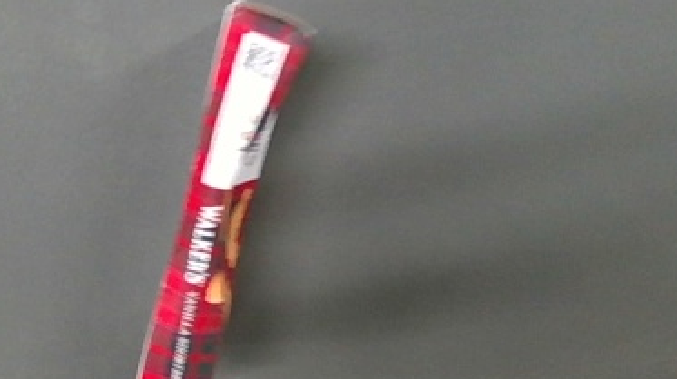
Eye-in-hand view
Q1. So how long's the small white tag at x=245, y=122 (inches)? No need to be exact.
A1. around 3 inches

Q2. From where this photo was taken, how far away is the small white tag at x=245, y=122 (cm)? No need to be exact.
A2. around 34 centimeters

